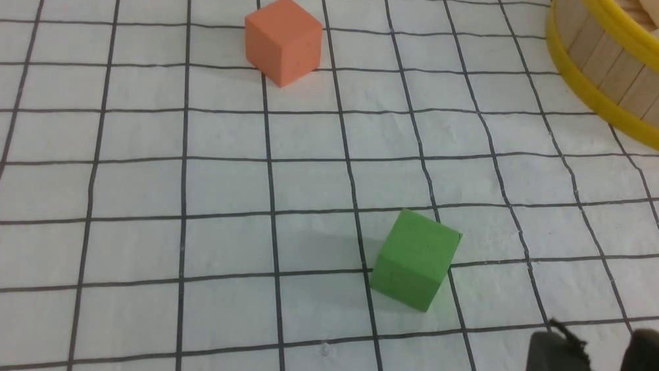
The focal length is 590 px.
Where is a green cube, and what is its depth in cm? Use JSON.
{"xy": [419, 247], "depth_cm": 30.0}
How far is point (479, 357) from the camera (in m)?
0.31
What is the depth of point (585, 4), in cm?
41.0
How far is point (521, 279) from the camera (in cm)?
34.1
